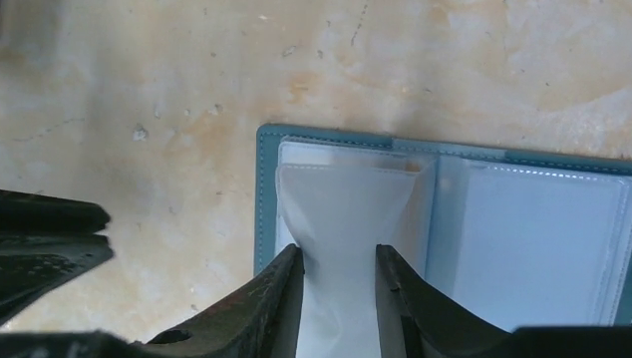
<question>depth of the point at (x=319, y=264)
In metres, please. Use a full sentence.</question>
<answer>The point at (x=319, y=264) is at a depth of 0.152 m.</answer>
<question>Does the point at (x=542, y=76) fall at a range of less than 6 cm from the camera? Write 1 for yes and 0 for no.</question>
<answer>0</answer>
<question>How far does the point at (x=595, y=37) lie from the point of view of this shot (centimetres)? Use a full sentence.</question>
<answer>In this image, the depth of the point at (x=595, y=37) is roughly 13.9 cm.</answer>
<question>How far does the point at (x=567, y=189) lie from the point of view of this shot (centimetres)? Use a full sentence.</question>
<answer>Relative to the camera, the point at (x=567, y=189) sits at a depth of 15.0 cm.</answer>
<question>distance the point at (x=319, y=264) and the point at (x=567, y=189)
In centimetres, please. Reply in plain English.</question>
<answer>Straight-line distance, the point at (x=319, y=264) to the point at (x=567, y=189): 9.5 cm.</answer>
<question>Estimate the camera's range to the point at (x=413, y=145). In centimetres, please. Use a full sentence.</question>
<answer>The camera is separated from the point at (x=413, y=145) by 16.7 cm.</answer>
